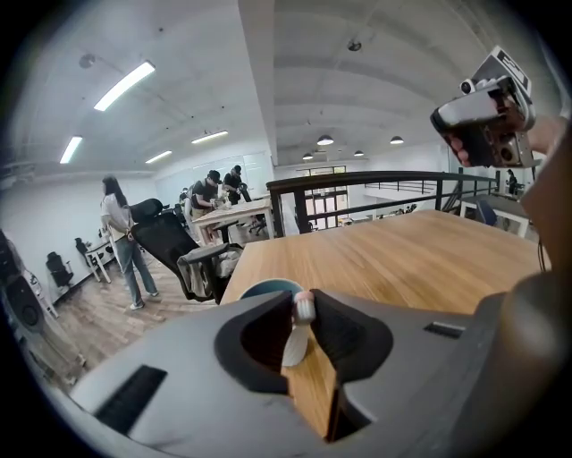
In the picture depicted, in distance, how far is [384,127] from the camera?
447.0 centimetres

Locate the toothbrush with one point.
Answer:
[295,339]

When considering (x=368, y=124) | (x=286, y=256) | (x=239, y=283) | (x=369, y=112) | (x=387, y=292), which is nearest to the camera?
(x=387, y=292)

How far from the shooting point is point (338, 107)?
3513 millimetres

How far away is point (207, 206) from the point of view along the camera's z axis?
7.318ft

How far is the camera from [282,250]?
20.70 inches

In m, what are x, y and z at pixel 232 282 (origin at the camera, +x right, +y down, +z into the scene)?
(-0.178, 0.164, 0.373)

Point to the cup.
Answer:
(269, 289)

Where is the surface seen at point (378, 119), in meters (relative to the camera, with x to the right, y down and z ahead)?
(3.457, -4.333, 3.945)

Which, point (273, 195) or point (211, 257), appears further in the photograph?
point (273, 195)

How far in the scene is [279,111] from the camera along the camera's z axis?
358.1cm

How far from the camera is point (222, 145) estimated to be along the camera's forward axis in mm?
4146

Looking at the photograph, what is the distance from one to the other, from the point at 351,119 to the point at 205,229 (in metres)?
6.105

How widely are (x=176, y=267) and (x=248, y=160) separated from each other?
15.780ft

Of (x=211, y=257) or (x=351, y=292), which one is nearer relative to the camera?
(x=351, y=292)

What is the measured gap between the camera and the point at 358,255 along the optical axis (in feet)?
1.314

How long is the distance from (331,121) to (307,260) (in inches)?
234.98

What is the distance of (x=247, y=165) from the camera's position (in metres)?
4.606

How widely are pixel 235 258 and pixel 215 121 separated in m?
4.819
